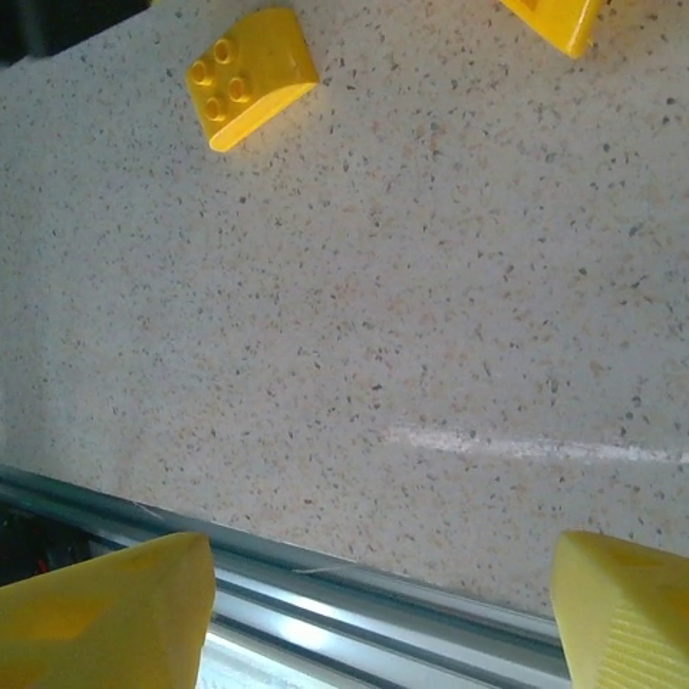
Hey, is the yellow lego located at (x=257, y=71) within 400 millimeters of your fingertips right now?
yep
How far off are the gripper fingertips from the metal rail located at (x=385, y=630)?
231 millimeters
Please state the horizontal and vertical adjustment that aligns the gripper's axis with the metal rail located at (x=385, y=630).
right: 5 millimeters; down: 191 millimeters
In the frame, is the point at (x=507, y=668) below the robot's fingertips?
yep
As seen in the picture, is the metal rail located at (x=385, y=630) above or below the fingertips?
below
